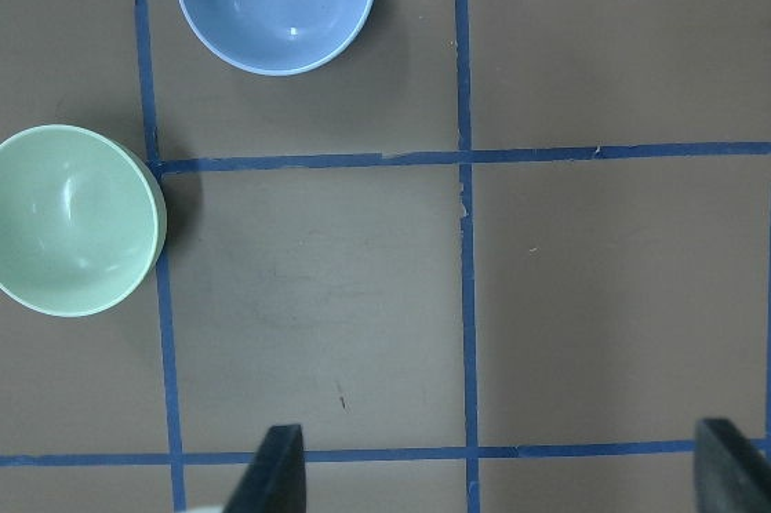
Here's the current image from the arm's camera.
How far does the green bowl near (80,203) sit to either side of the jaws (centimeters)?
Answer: 29.1 left
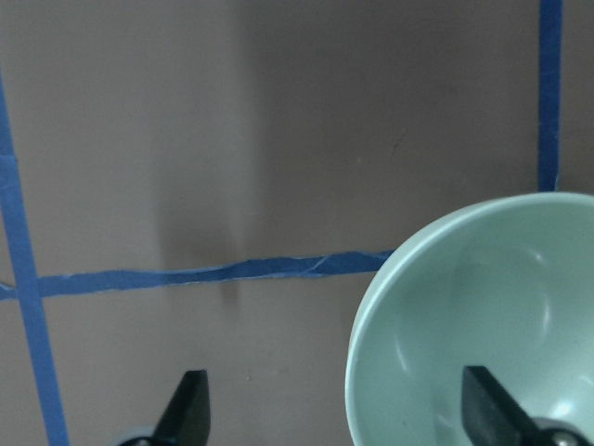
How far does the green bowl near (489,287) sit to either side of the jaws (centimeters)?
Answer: 7.2 right
